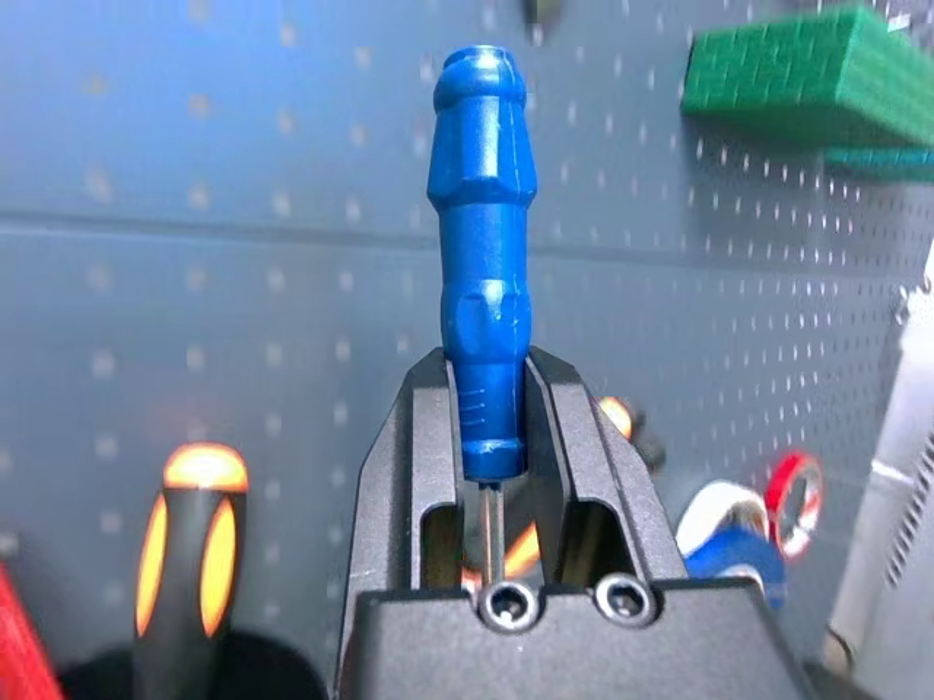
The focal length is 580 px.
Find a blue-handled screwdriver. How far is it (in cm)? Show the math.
Position in the image: (482, 175)
Edge pixels: (441, 315), (530, 315)
Apparent size = 530 - 441 = 89 px
True size: about 2.6 cm
Depth = focal length * true size / apparent size = 580 * 2.6 / 89 = 16.9 cm
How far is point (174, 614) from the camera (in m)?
0.151
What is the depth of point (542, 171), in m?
0.228
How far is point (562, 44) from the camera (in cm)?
21.8
